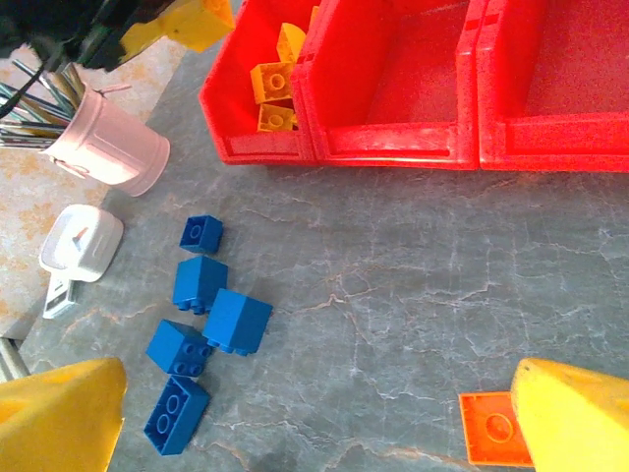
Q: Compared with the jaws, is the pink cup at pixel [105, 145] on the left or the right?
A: Easy: left.
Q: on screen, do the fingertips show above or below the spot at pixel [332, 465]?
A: In the image, the fingertips are above the spot at pixel [332, 465].
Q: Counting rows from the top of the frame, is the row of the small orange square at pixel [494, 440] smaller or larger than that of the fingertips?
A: The row number is larger for the small orange square at pixel [494, 440].
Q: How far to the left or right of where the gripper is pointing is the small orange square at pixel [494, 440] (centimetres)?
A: For the small orange square at pixel [494, 440]: 8.5cm right.
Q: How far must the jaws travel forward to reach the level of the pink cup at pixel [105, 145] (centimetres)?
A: Around 36.9cm forward.
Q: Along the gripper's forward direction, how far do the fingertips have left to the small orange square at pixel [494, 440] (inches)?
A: It's 2.1in.
